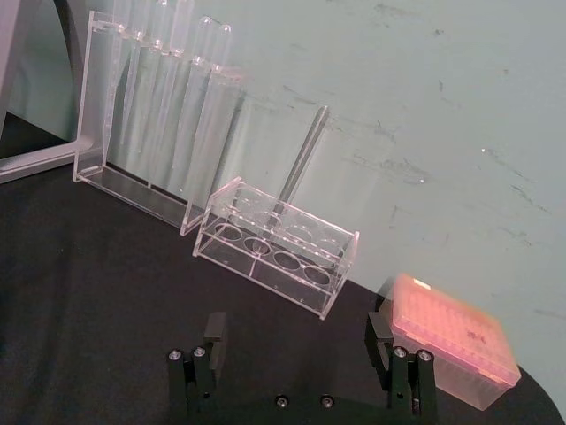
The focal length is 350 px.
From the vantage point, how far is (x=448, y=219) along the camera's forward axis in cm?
37.5

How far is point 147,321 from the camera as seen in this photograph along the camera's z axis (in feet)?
0.937

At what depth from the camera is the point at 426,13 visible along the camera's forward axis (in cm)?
31.5

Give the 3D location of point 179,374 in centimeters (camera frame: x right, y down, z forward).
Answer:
(-3.8, 6.1, 13.1)

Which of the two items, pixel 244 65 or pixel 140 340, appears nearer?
pixel 140 340

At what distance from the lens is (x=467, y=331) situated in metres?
0.340

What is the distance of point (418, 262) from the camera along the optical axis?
0.403 m

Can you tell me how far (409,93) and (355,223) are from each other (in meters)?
0.151

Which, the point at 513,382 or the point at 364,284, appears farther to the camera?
the point at 364,284

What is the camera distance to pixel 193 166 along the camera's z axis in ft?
1.452

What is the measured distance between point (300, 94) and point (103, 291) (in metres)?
0.272

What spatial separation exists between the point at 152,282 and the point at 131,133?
226mm

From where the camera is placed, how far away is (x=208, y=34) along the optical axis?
1.085ft

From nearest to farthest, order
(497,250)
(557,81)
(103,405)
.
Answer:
(103,405), (557,81), (497,250)

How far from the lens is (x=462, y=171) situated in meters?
0.354

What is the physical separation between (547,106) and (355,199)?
19.6cm

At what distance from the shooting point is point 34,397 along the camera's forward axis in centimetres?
21.1

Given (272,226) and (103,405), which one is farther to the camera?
(272,226)

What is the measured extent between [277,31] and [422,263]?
0.301 m

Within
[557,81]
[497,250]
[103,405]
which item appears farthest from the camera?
[497,250]

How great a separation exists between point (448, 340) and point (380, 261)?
0.121 meters

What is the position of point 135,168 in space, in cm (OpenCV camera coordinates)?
(-19.6, -6.0, 46.9)

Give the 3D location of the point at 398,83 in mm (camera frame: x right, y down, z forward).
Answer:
(116, -127, 342)
